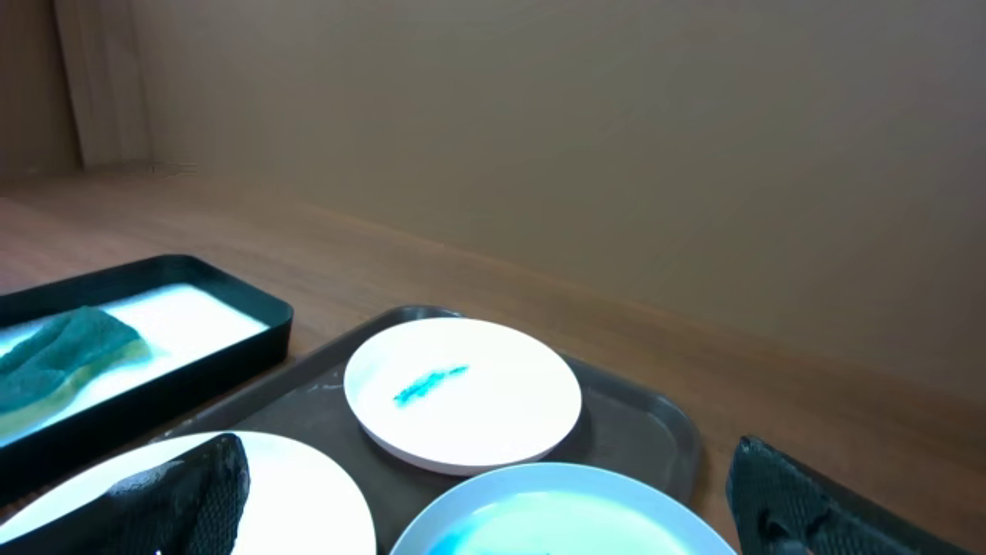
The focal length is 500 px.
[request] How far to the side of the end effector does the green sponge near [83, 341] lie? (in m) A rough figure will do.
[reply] 0.30 meters left
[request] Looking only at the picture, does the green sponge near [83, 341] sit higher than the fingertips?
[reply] yes
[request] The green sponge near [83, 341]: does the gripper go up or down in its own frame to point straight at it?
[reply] down
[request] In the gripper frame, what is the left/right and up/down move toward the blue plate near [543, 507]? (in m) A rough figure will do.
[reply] 0.03 meters right; 0.18 meters down
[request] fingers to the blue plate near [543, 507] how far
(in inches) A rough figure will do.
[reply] 9 inches
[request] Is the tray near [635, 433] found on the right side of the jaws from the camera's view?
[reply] yes
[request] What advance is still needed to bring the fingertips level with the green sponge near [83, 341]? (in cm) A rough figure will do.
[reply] 24 centimeters
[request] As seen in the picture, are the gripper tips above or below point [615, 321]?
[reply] below
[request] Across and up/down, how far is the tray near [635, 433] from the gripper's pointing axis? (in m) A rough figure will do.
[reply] 0.11 meters right; 0.20 meters down
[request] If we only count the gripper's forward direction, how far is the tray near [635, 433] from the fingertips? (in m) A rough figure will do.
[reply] 0.23 meters
